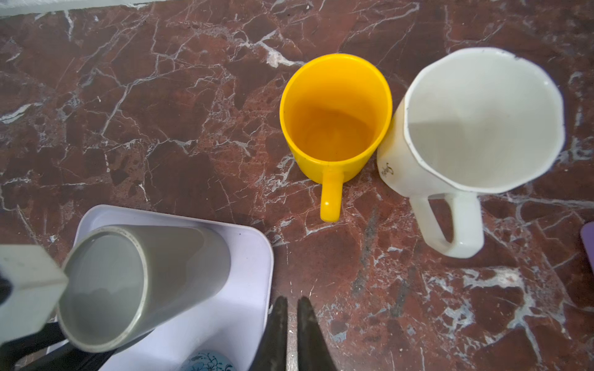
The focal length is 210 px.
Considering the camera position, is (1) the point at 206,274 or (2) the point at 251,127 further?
(2) the point at 251,127

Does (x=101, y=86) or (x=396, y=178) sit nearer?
(x=396, y=178)

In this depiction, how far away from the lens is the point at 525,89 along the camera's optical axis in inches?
4.98

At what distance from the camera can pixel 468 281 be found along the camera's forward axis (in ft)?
0.675

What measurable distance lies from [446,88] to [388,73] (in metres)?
0.115

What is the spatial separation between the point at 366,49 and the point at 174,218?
12.24 inches

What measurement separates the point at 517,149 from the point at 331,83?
135 millimetres

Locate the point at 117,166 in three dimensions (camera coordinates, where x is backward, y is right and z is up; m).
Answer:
(-0.298, -0.246, 0.028)

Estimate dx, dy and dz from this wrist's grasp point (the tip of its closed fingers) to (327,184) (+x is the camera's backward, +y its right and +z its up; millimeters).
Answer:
(-68, 31, 52)

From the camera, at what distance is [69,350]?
0.455 feet

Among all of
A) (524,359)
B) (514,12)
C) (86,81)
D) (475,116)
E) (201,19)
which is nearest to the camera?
(475,116)

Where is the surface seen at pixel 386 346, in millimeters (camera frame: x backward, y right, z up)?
(-209, 98, -150)

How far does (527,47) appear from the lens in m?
0.228

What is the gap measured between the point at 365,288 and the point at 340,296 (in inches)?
1.08

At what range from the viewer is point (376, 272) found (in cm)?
22.1

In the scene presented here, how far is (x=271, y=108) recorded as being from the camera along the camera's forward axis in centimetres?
27.0

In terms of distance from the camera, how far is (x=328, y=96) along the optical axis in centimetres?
20.4

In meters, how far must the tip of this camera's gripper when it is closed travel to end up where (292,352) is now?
0.172

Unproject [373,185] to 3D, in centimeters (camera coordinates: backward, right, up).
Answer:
(-23.4, 9.4, 0.1)

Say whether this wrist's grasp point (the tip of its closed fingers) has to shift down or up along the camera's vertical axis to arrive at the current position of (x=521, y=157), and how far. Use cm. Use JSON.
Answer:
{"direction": "up", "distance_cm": 6.7}

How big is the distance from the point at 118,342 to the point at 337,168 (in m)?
0.182

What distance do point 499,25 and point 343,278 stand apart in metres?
0.319

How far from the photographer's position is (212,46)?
0.985ft

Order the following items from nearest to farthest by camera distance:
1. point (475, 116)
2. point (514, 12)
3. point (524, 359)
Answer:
point (475, 116) → point (524, 359) → point (514, 12)

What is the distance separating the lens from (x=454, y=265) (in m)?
0.210

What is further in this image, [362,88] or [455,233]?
[362,88]

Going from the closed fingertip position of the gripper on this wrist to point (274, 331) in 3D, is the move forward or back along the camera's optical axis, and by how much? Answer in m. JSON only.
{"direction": "back", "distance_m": 0.023}
